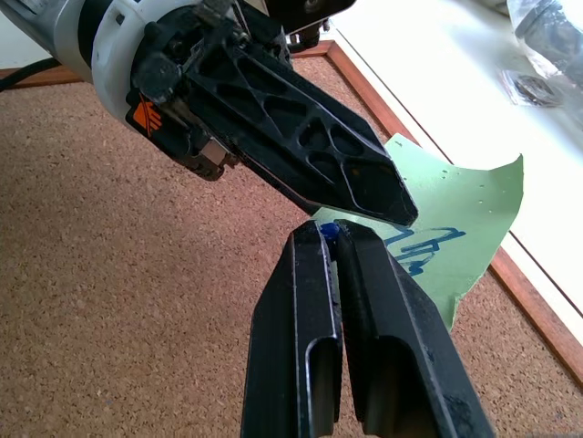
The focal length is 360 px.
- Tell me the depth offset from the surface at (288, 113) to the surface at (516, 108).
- About 21.5 cm further away.
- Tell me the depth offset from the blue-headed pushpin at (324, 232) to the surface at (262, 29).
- About 3.1 cm further away.
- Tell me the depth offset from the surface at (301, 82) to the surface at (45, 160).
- About 10.1 cm further away.
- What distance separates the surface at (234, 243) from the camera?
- Roughly 19.9 cm from the viewpoint.
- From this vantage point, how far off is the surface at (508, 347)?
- It's 19.1 cm away.
